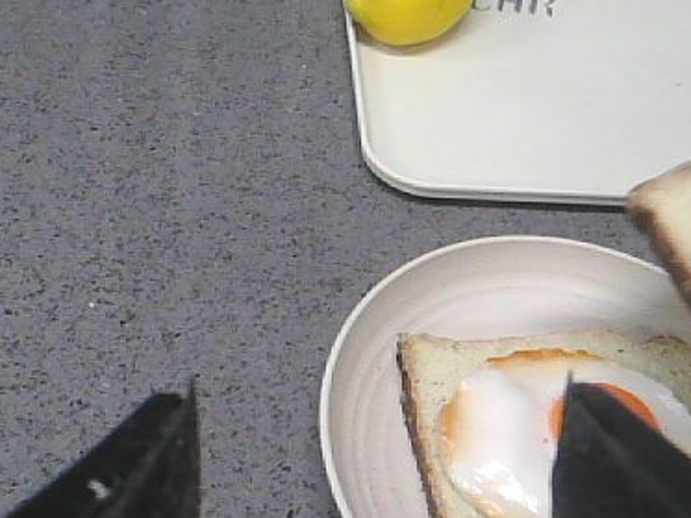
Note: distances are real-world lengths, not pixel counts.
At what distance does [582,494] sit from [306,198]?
33.9 cm

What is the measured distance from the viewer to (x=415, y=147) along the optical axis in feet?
1.544

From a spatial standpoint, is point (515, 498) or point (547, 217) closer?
point (515, 498)

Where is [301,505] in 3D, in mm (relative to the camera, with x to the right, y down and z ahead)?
(-16, 88, 329)

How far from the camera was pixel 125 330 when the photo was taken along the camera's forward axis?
370 millimetres

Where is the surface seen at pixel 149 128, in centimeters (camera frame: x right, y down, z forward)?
(-9.8, -6.5, 45.5)

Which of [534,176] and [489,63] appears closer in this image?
[534,176]

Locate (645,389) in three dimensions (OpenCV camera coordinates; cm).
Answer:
(11.6, 5.0, 35.1)

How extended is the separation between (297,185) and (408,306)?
9.6 cm

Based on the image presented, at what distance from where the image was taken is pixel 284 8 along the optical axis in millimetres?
543

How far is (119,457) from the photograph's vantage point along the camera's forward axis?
9.3cm

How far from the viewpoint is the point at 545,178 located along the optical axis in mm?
467

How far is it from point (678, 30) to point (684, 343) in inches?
11.40

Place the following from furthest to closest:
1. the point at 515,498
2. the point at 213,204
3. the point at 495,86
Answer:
1. the point at 495,86
2. the point at 213,204
3. the point at 515,498

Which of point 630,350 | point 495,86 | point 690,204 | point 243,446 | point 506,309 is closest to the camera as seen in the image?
point 690,204

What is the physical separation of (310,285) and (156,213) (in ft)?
0.259

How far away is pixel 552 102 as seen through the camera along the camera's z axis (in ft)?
1.682

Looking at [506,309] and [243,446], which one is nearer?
[243,446]

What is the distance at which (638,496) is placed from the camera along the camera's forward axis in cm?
9.0

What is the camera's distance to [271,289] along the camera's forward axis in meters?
0.395

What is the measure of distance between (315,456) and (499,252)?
122 mm

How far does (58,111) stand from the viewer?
45.4 cm

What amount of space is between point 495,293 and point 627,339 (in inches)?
2.30
